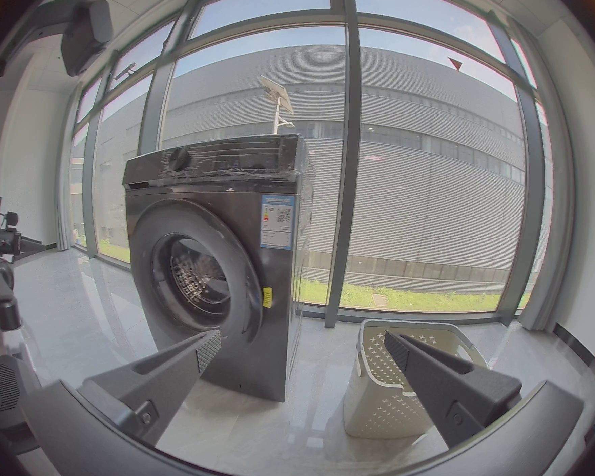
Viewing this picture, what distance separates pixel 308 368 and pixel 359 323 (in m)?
0.470

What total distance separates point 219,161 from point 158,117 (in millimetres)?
1397

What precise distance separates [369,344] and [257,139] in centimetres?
66.9

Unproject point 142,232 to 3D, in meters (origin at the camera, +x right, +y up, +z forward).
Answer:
(-0.469, 0.020, 0.427)

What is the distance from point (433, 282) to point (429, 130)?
88.8cm

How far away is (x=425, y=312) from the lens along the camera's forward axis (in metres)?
0.982

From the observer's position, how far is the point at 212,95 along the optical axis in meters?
0.942

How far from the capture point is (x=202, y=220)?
1.258ft

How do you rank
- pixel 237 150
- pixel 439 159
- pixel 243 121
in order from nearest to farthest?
pixel 237 150 < pixel 439 159 < pixel 243 121

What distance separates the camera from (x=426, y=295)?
0.929 metres

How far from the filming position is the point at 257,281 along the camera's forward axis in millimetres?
388

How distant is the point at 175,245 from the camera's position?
465 mm

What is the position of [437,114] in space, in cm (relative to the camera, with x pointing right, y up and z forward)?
(77.3, 69.3, 68.9)

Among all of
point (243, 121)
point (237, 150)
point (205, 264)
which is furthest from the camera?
point (243, 121)

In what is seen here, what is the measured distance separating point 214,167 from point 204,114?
1.041 meters

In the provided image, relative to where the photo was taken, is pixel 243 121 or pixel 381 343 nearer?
pixel 381 343

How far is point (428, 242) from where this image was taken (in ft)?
2.828

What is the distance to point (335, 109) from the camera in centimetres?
85.6

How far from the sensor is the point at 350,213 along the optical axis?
81.1 cm

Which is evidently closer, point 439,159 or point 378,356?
point 378,356

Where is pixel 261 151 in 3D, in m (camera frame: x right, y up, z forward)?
(-0.072, 0.172, 0.329)

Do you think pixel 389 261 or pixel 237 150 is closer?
pixel 237 150

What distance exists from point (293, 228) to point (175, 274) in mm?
455
